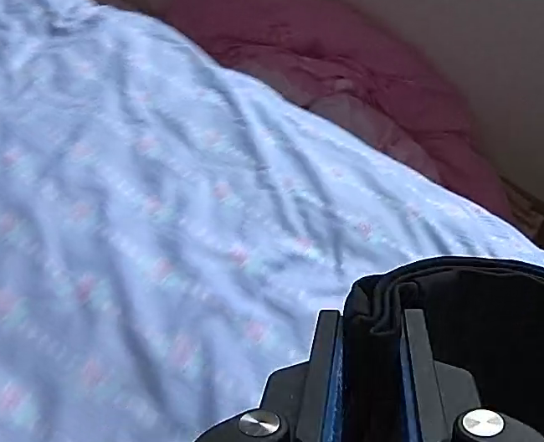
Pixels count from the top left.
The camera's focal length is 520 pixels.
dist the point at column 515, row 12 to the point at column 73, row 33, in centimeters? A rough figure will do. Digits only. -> 98
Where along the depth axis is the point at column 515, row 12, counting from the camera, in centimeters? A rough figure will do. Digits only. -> 104
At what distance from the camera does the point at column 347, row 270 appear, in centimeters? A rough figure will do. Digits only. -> 44
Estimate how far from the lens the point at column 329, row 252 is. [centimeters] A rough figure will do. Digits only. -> 45
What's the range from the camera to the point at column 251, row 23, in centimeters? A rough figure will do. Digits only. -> 116
